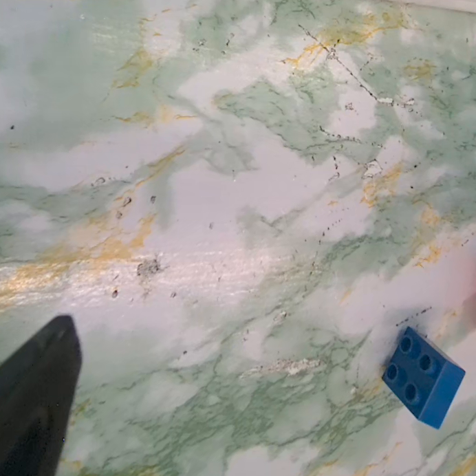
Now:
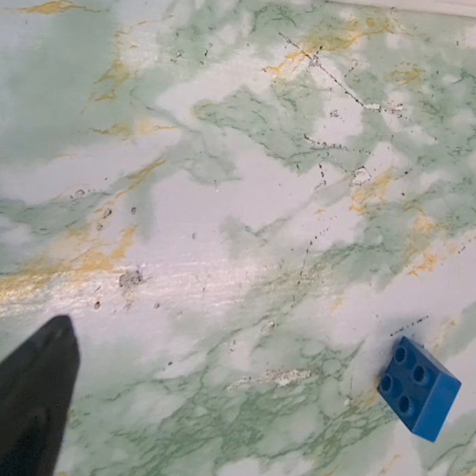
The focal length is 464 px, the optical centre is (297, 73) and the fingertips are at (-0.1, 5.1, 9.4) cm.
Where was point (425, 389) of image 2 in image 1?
[432, 378]
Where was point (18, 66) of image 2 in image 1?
[42, 51]
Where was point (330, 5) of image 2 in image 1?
out of view
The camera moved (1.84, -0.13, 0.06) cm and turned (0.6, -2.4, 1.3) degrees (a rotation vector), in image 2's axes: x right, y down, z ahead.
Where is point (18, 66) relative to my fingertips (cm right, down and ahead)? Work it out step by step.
In image 1: (42, 51)
Lens distortion: small
Corrected for the turn = (42, 51) rotated by (-0.6, 2.4, -1.3) degrees = (66, 62)
Disparity in x = 66 - 18 = 48 px
Pixels from centre = 66 - 297 = -231 px
Depth = (focal length · move right - pixels from centre · move ahead) / disparity = (464 · 1.84 - (-231) · 0.06) / 48 = (853.76 - (-13.86)) / 48 = 867.62 / 48 = 18.1 cm
Right of the camera = (x - centre x) · depth / focal length = (18 - 297) · 18.1 / 464 = -10.9 cm
Down from the camera = (y - centre y) · depth / focal length = (66 - 73) · 18.1 / 464 = -0.3 cm
Offset = (right, down, depth) - fingertips = (-10.9, -0.3, 18.1) - (-0.1, 5.1, 9.4) = (-10.8, -5.4, 8.7) cm
Between the fingers? no
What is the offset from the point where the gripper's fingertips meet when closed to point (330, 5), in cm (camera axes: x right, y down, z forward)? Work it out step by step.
In image 1: out of view, so can't triangulate
Depth by eye ≈ 23.6 cm
Right of the camera ≈ 1.7 cm
Down from the camera ≈ -3.3 cm
Offset = (right, down, depth) - fingertips = (1.7, -3.3, 23.6) - (-0.1, 5.1, 9.4) = (1.8, -8.4, 14.2) cm
Between the fingers? no
